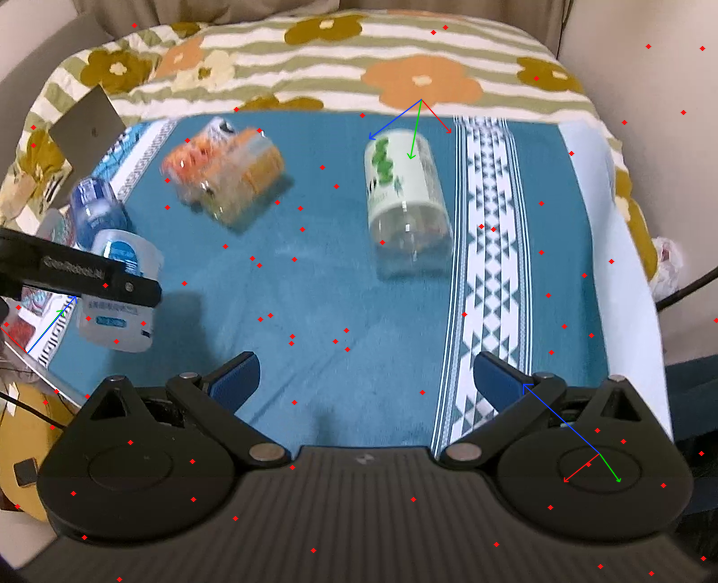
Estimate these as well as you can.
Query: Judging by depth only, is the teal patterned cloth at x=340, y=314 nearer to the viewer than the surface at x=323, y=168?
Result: yep
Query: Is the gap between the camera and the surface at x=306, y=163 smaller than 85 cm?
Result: yep
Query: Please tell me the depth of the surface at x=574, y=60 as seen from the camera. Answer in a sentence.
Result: Relative to the camera, the surface at x=574, y=60 sits at a depth of 85.9 cm.
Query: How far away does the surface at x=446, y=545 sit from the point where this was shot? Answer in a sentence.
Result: Along the camera's viewing axis, the surface at x=446, y=545 is 3.5 cm out.
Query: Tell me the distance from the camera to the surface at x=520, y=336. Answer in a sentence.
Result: From the viewpoint of this photo, the surface at x=520, y=336 is 24.2 cm away.
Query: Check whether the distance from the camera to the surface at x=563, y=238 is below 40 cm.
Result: yep
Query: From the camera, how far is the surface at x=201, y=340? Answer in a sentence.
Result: The picture puts the surface at x=201, y=340 at a depth of 25.6 cm.
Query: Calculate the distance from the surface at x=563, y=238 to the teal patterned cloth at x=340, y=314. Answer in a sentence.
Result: The 3D distance between the surface at x=563, y=238 and the teal patterned cloth at x=340, y=314 comes to 22.1 cm.
